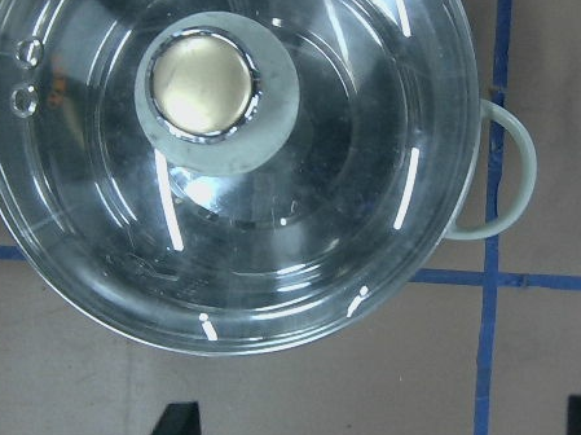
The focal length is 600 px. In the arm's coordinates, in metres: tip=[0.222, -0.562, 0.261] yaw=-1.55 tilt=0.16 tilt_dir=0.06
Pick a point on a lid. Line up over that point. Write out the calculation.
Lid: pixel (227, 102)
Spot straight below the gripper: (357, 293)
Gap right in the image: about -0.051 m
Gap up in the image: about 0.096 m
Image right, in the arm's axes = (cos(yaw), sin(yaw)) = (cos(-1.55), sin(-1.55)) = (0.021, -1.000)
Image up, in the arm's axes = (-sin(yaw), cos(yaw)) = (1.000, 0.021)
Move = gap right * image right + gap up * image up = -0.051 * (0.021, -1.000) + 0.096 * (1.000, 0.021) = (0.095, 0.053) m
Goal = tip + move = (0.222, -0.562) + (0.095, 0.053) = (0.317, -0.509) m
Distance to move = sqrt(0.095^2 + 0.053^2) = 0.109 m
Lined up to begin with (within 0.02 m)? 0.109 >= 0.02, so no
